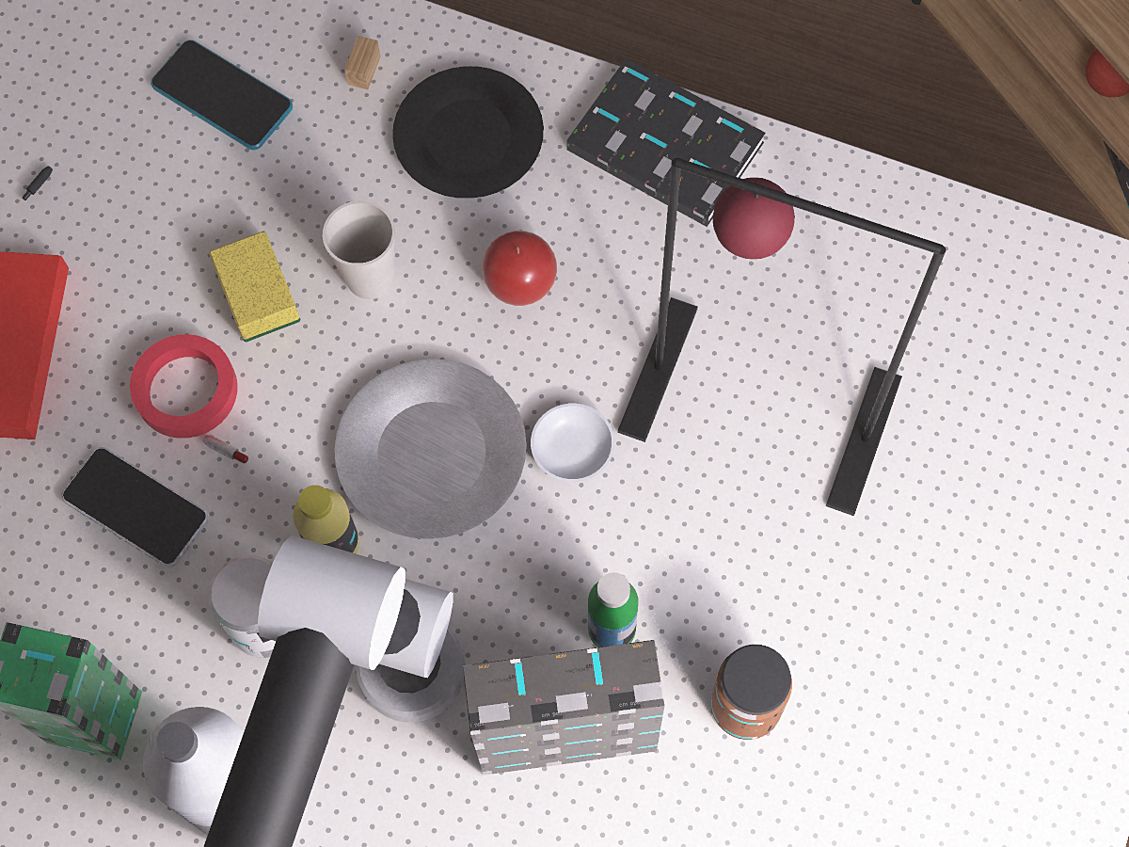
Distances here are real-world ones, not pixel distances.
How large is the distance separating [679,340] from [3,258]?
71.8cm

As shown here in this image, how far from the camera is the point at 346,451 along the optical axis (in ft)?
6.013

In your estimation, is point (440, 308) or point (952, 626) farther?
point (440, 308)

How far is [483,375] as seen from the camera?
1.857 metres

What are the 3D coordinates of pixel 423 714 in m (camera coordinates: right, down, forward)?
(-0.134, 0.278, 1.721)

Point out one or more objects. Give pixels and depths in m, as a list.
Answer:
- plug (225,449): 1.839 m
- box (564,707): 1.542 m

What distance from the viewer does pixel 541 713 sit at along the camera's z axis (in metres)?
1.540

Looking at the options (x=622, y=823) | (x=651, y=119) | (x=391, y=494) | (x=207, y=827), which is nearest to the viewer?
(x=207, y=827)

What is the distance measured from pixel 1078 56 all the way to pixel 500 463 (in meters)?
1.257

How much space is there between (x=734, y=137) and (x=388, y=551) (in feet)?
1.918

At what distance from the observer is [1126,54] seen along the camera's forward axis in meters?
2.441

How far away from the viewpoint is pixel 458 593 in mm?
1793

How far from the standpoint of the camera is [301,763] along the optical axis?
1287 millimetres

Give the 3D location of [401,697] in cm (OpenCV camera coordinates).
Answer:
(-15.6, 26.2, 172.1)

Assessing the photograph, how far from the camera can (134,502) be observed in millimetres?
1824

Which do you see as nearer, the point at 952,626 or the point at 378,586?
the point at 378,586

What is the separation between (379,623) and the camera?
1.303m

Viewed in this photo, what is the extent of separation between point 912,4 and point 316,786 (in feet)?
5.503
